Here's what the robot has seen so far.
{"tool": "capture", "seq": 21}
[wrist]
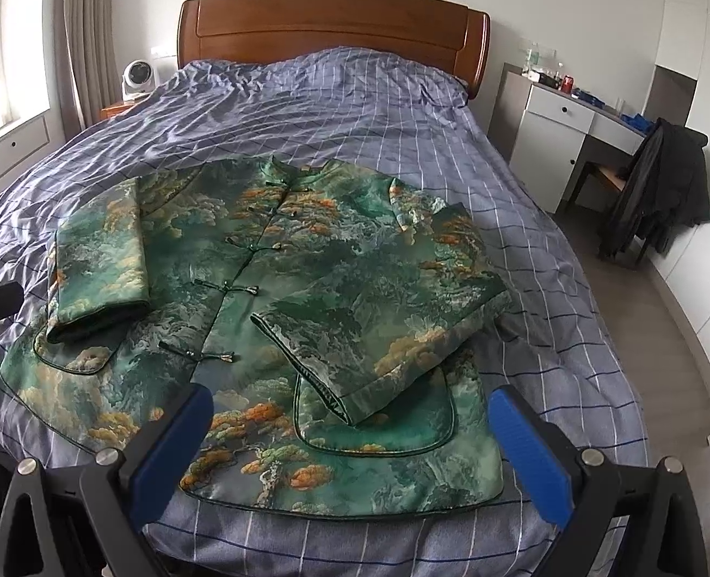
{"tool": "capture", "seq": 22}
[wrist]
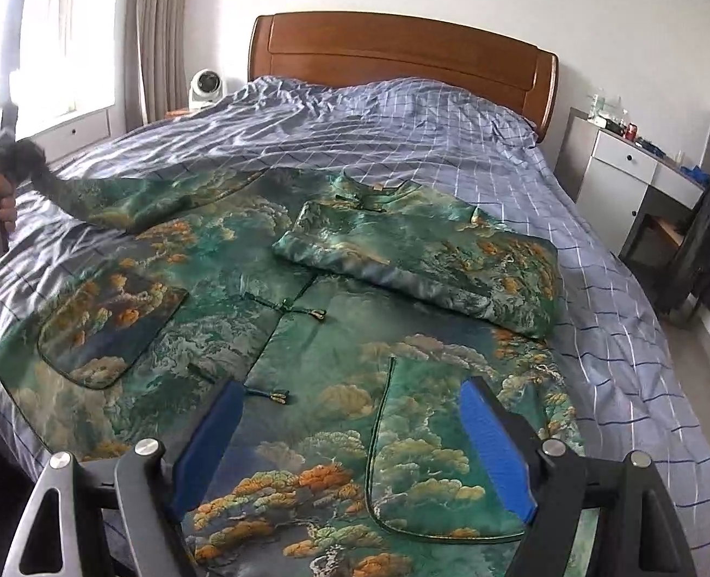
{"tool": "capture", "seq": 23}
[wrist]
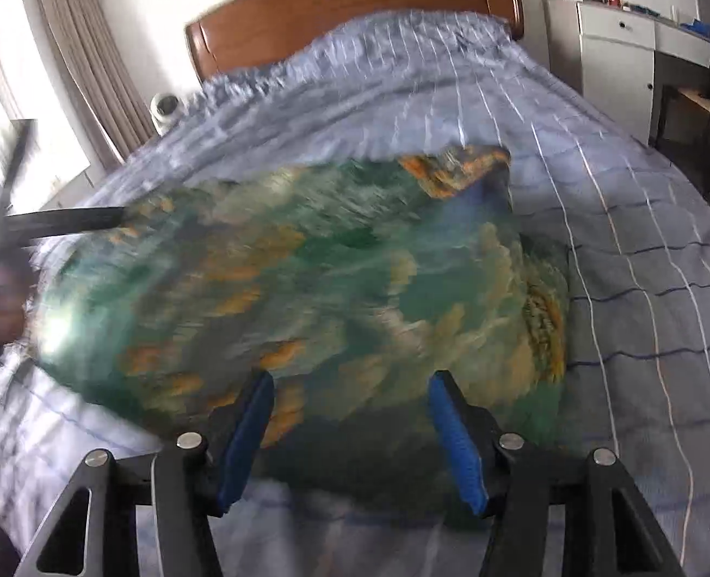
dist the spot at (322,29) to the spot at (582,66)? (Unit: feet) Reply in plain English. Taking depth into account, the spot at (322,29) and the spot at (582,66) are 4.1 ft apart.
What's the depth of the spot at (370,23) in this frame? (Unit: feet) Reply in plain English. In camera coordinates, the spot at (370,23) has a depth of 3.5 ft.
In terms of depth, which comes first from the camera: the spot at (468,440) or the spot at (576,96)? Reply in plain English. Of the spot at (576,96) and the spot at (468,440), the one nearer the lens is the spot at (468,440).
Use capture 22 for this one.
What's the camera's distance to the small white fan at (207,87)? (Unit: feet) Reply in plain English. The distance from the camera to the small white fan at (207,87) is 6.0 ft.
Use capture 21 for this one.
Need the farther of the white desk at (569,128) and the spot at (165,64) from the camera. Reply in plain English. Between the white desk at (569,128) and the spot at (165,64), the greater distance from the camera belongs to the spot at (165,64).
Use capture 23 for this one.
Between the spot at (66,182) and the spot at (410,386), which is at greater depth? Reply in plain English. Between the spot at (66,182) and the spot at (410,386), the more distant from the lens is the spot at (66,182).
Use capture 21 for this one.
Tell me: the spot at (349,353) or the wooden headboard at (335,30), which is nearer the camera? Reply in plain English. Checking the spot at (349,353) against the wooden headboard at (335,30), the one with less depth is the spot at (349,353).
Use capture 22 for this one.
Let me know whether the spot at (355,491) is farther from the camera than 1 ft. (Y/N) N
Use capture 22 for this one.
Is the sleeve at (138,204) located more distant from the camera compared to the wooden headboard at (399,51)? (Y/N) N
